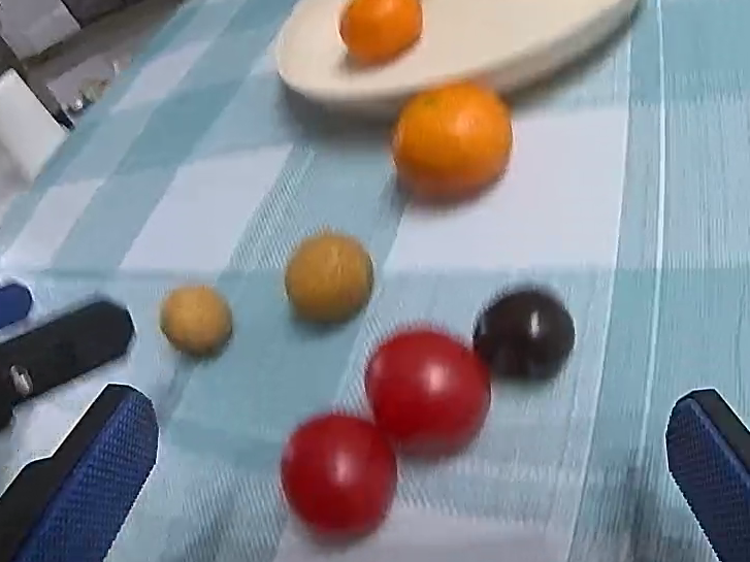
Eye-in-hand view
I'd like to know the width of the dark plum. Report lengths in millimeters.
About 25 mm.
depth from camera for the dark plum
Report lengths in millimeters.
About 150 mm.
